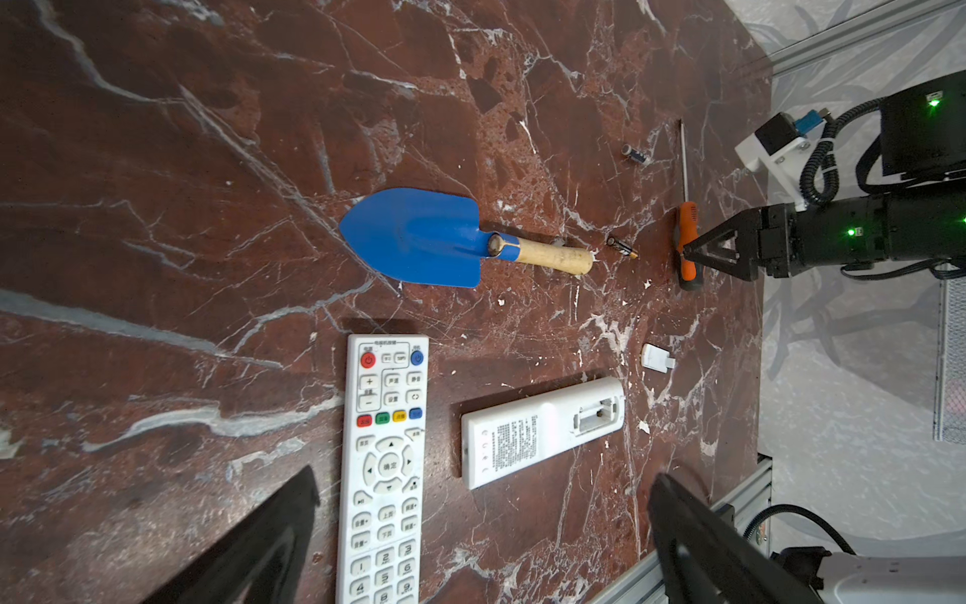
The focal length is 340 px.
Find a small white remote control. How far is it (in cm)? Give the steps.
Location: (387, 363)
Opposite edges: (342, 467), (422, 471)
Apparent span = sqrt((422 - 342)^2 + (471 - 467)^2) = 80 px
Real span: about 4.9 cm
Distance = focal length * real span / apparent span = 340 * 4.9 / 80 = 20.8 cm
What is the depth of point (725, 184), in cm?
51.6
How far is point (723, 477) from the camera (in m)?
0.545
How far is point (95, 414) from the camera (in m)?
0.147
